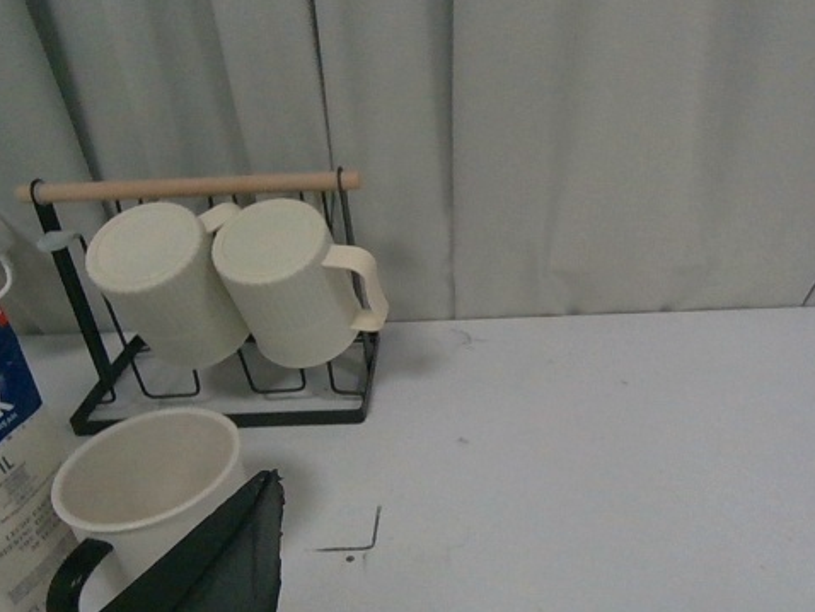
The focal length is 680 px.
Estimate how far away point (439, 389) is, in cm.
55.4
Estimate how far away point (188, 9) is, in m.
0.48
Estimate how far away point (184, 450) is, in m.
0.40
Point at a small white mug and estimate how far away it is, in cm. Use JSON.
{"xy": [137, 488], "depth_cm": 39.6}
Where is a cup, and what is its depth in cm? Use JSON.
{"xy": [283, 271], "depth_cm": 41.8}
